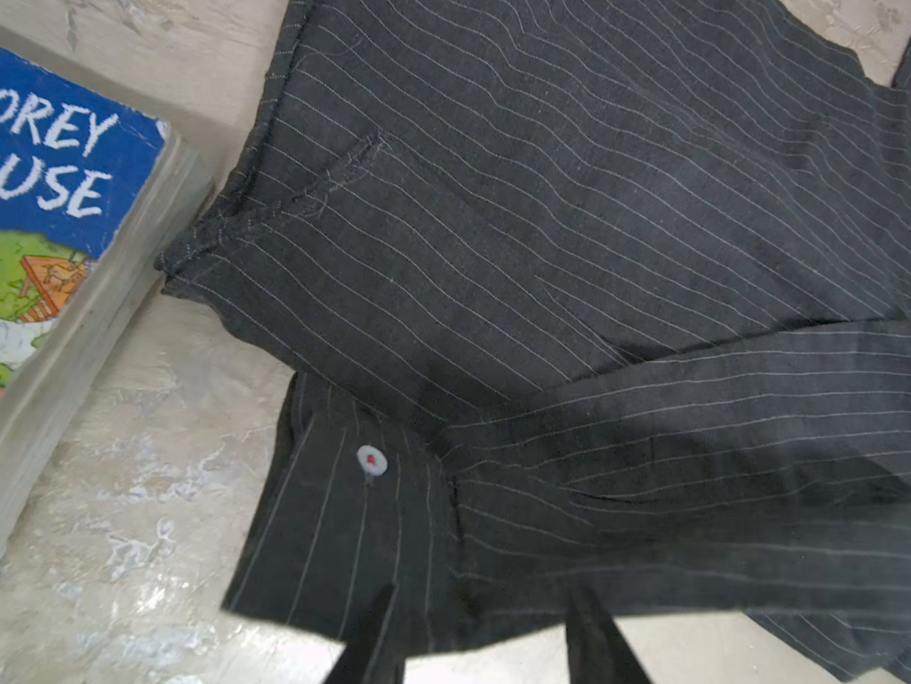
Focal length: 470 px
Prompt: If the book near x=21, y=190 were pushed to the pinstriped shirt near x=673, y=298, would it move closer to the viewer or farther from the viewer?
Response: farther

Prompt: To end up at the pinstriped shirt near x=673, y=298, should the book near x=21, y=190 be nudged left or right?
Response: right

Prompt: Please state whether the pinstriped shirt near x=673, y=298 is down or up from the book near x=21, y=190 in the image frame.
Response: down

